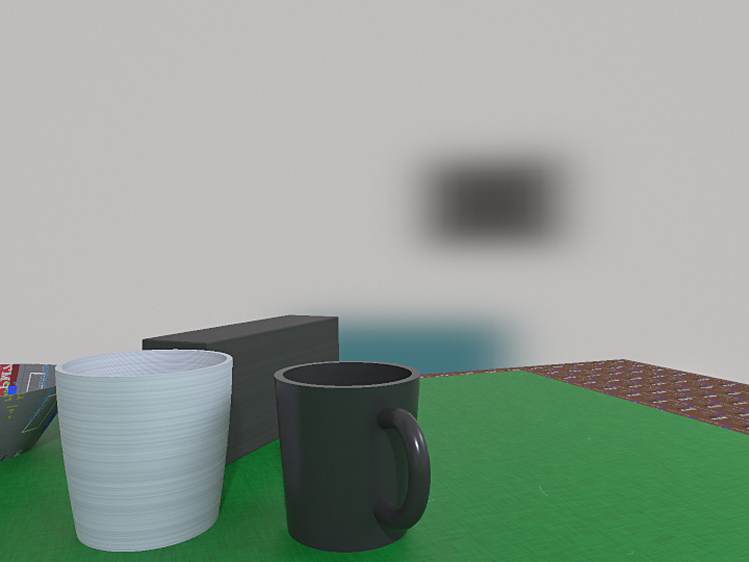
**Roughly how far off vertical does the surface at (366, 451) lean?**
4°

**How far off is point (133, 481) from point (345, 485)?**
10 cm

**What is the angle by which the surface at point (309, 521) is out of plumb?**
5°

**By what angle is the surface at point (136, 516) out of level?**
82°

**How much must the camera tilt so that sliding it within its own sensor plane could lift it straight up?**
2°

